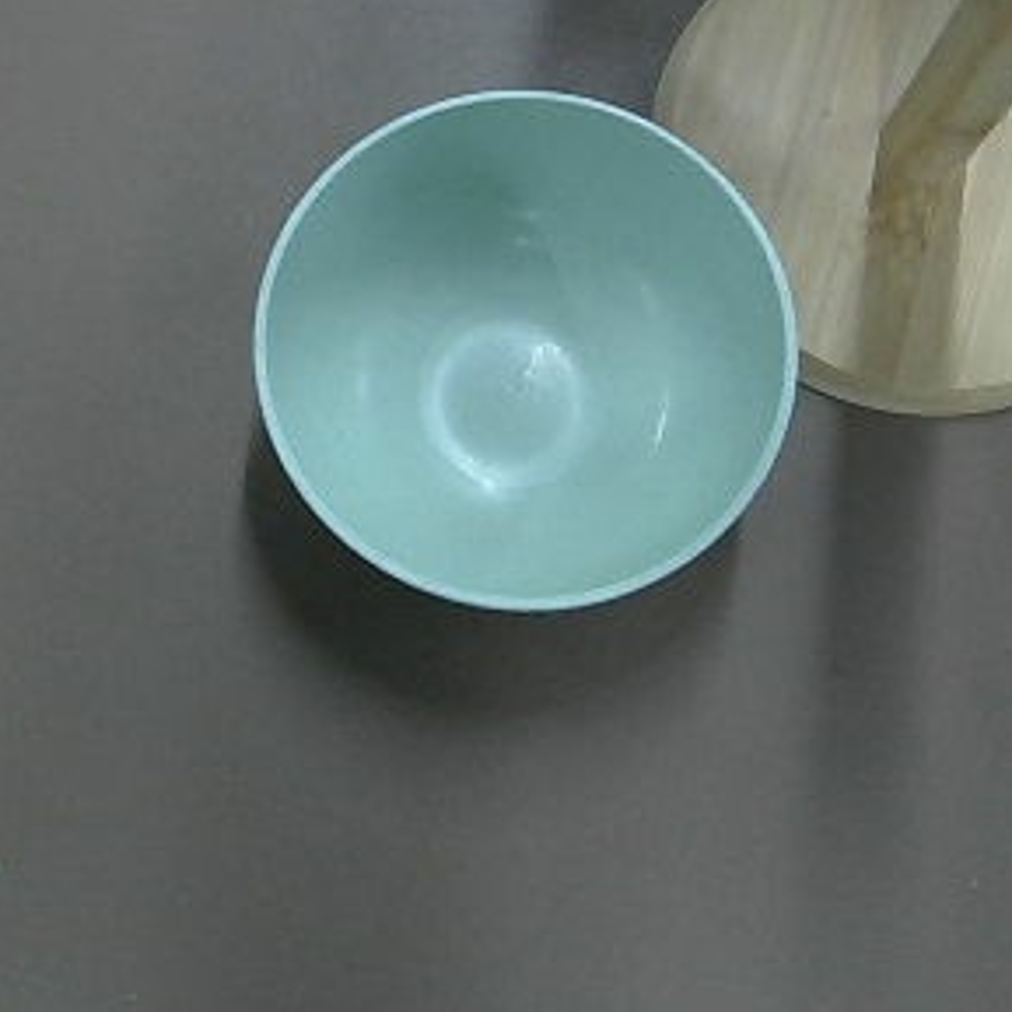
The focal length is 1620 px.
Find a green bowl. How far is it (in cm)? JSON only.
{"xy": [520, 351], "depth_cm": 45.2}
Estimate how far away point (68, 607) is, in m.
0.45
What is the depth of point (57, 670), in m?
0.44
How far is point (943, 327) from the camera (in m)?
0.45
